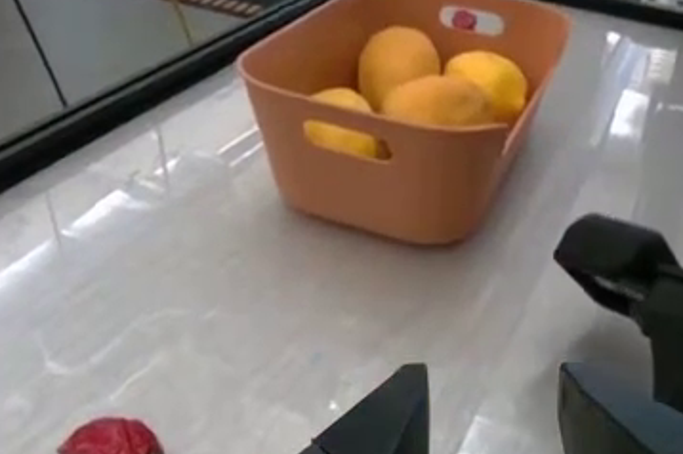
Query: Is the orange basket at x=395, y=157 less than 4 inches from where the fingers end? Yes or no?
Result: no
